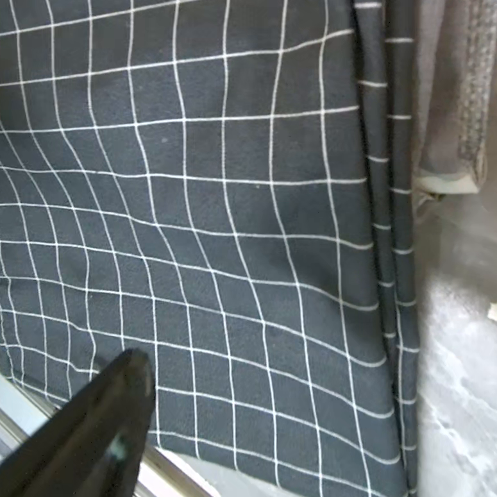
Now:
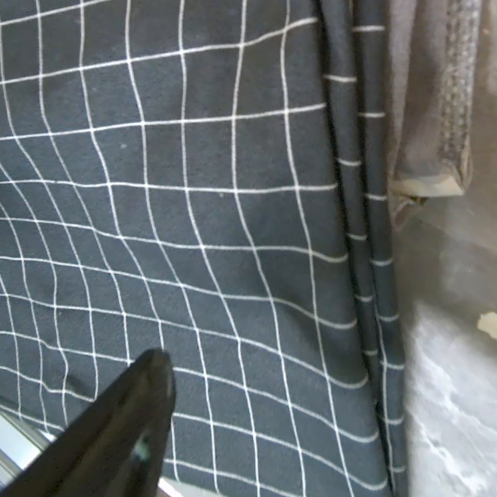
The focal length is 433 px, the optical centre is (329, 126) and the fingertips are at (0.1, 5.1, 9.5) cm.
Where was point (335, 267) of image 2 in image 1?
[361, 254]
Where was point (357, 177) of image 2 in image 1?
[384, 172]
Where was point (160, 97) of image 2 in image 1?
[202, 96]
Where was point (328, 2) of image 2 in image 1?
[364, 16]
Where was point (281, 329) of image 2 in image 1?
[305, 313]
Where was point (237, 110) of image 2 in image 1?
[275, 110]
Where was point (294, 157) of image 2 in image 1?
[328, 153]
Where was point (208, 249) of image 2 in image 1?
[240, 236]
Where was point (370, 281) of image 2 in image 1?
[392, 268]
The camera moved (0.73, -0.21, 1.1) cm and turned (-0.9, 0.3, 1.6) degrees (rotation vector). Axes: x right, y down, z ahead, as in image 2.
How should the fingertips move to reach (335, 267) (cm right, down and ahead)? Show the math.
In image 1: (361, 254)
Lens distortion: small
With the camera's turn undone = (361, 254) rotated by (0.9, -0.3, -1.6) degrees = (362, 246)
Shift in x = 362 - 335 = 27 px
Pixels from centre = 362 - 329 = 33 px
Depth = (focal length * move right - pixels from centre * move ahead) / shift = (433 * 0.73 - 33 * 1.1) / 27 = (316.09 - 36.3) / 27 = 279.79 / 27 = 10.4 cm
Right of the camera ~ 0.1 cm
Down from the camera ~ 3.1 cm
Offset = (right, down, depth) - fingertips = (0.1, 3.1, 10.4) - (0.1, 5.1, 9.5) = (0.0, -2.0, 0.9) cm
Between the fingers? no
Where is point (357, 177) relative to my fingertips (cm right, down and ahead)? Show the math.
In image 1: (384, 172)
Lens distortion: small
With the camera's turn undone = (384, 172) rotated by (0.9, -0.3, -1.6) degrees = (383, 164)
Shift in x = 383 - 357 = 26 px
Pixels from centre = 383 - 329 = 54 px
Depth = (focal length * move right - pixels from centre * move ahead) / shift = (433 * 0.73 - 54 * 1.1) / 26 = (316.09 - 59.4) / 26 = 256.69 / 26 = 9.9 cm
Right of the camera = (x - centre x) * depth / focal length = (357 - 329) * 9.9 / 433 = 0.6 cm
Down from the camera = (y - centre y) * depth / focal length = (177 - 126) * 9.9 / 433 = 1.2 cm
Offset = (right, down, depth) - fingertips = (0.6, 1.2, 9.9) - (0.1, 5.1, 9.5) = (0.5, -3.9, 0.4) cm
Between the fingers? no
